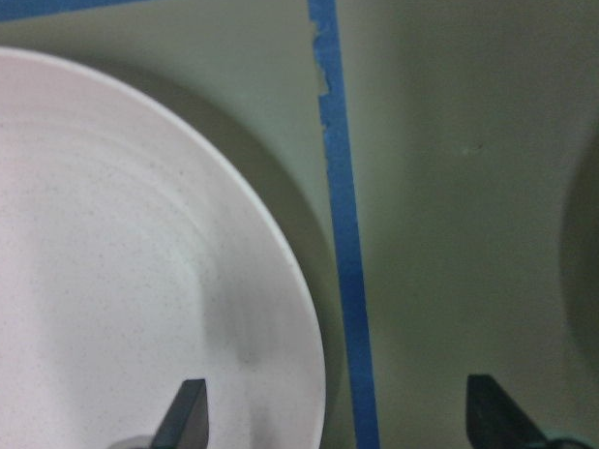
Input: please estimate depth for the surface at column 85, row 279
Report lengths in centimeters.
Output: Roughly 18.0 centimeters from the viewpoint.
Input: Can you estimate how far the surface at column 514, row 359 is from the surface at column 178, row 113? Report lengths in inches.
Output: roughly 6.5 inches
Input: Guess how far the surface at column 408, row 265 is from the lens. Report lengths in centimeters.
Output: Depth: 17.7 centimeters.
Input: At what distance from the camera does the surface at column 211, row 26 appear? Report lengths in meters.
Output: About 0.164 meters from the camera.
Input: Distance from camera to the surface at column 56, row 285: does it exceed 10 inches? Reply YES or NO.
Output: NO
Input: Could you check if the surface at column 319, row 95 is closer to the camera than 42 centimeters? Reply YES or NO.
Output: YES
